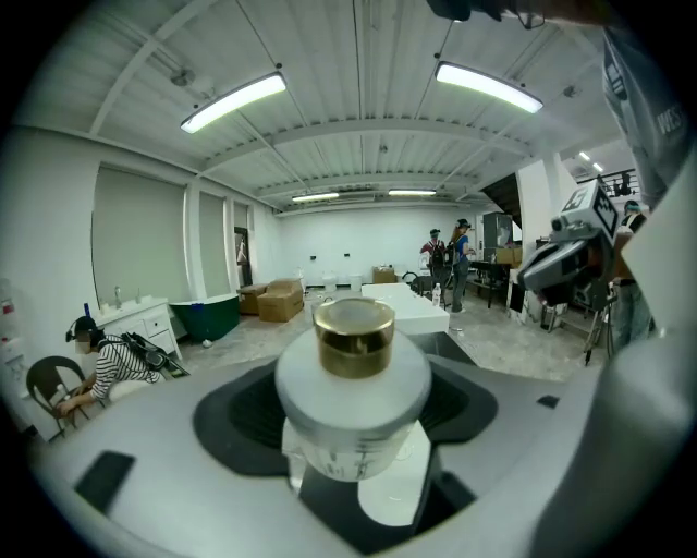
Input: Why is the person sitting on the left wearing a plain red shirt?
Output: The person sitting on the left is actually wearing a striped black-and-white top.
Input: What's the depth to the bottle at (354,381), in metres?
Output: 0.06 m.
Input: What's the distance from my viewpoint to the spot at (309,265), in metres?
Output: 5.07 m.
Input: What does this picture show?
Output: A fisheye view from a gripper shows a container with a shiny gold top up close, with a large white-walled room behind it where several people are working among boxes, tables and bathroom-style furniture.
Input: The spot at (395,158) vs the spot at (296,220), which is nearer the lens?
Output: The spot at (395,158).
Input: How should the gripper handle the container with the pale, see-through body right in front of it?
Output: Grip it gently but evenly around its sides and keep it upright, since it may be breakable or hold something that could spill.
